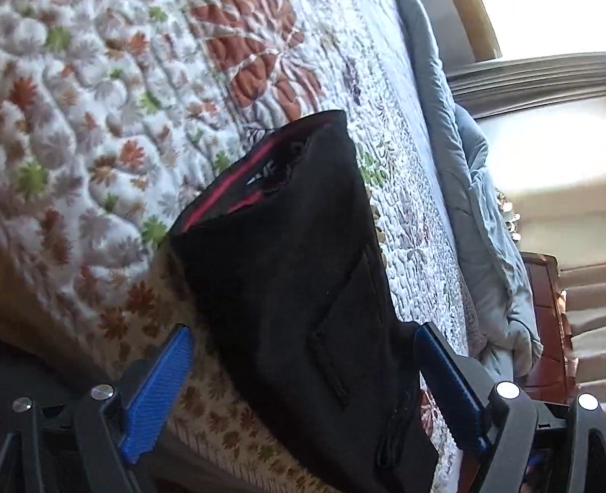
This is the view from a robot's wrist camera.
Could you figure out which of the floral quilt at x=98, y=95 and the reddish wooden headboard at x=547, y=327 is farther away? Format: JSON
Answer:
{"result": "reddish wooden headboard"}
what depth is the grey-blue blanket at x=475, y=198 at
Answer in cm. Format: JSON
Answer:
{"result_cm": 103.3}
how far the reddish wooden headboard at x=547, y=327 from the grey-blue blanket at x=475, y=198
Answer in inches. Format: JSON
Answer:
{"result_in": 40.2}
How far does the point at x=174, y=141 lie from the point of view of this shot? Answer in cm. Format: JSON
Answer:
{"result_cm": 14.3}
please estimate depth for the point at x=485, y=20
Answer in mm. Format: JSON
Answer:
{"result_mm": 1407}
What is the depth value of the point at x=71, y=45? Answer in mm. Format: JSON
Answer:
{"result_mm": 91}
